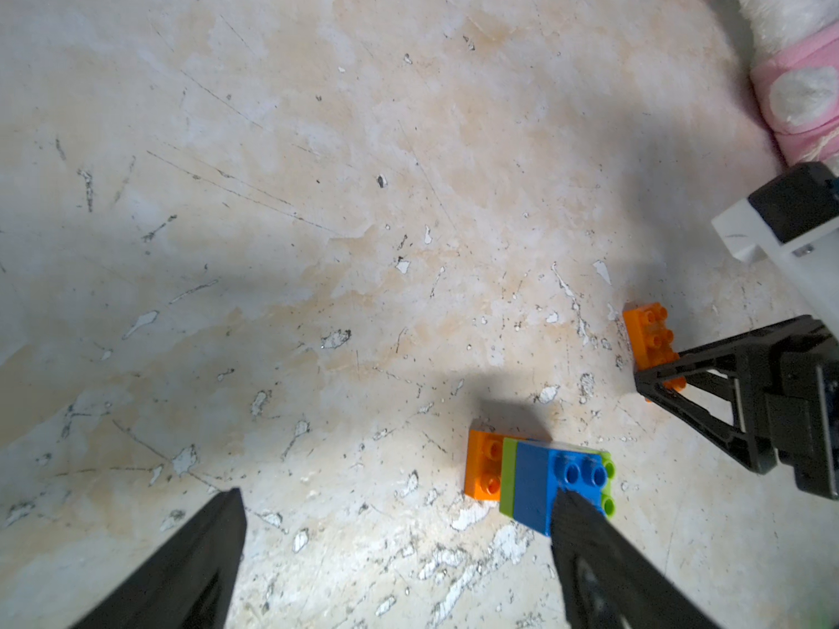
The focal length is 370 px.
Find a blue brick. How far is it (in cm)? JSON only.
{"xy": [549, 468], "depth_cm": 15.4}
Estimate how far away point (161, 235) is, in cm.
16.0
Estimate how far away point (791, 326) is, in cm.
19.9
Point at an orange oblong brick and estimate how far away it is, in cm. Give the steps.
Pixel: (645, 320)
Endpoints: (630, 341), (670, 330)
Apparent size = √((670 − 630)² + (341 − 330)²) = 41 px
True size ≈ 2.9 cm
Depth = focal length × true size ÷ apparent size = 370 × 2.9 ÷ 41 = 26.2 cm
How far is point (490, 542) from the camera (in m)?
0.20
